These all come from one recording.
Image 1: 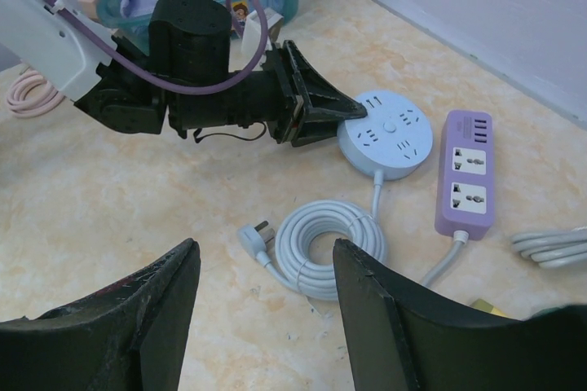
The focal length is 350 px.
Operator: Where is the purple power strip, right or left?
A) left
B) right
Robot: B)
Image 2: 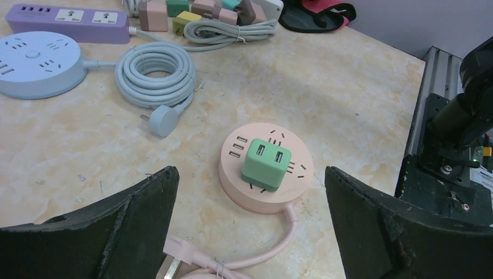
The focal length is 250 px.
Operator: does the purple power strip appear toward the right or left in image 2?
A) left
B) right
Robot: A)
